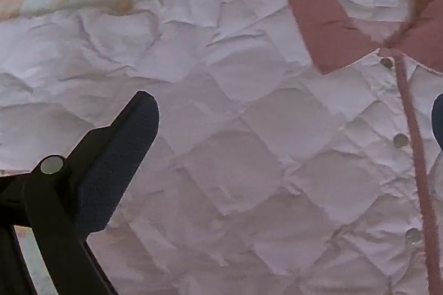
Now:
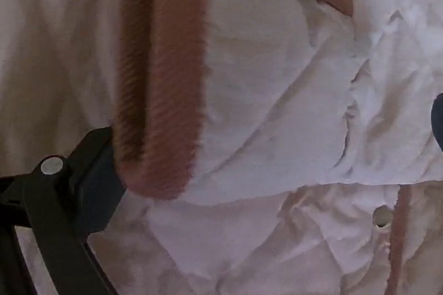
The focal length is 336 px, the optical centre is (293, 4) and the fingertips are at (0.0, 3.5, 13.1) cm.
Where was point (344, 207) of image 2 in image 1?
[373, 232]
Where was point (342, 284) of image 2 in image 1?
[388, 282]
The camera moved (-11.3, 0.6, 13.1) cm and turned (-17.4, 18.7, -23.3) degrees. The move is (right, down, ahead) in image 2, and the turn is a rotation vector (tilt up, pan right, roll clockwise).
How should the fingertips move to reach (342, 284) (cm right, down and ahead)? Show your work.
In image 1: (388, 282)
Lens distortion: too large to triangulate
Depth by eye ~ 13.8 cm
Right of the camera ~ 2.8 cm
Down from the camera ~ 15.8 cm
From the fingertips = (right, down, depth) - fingertips = (2.8, 15.8, 13.8) - (0.0, 3.5, 13.1) = (2.8, 12.3, 0.7) cm
Is that point where the fingertips would close? no
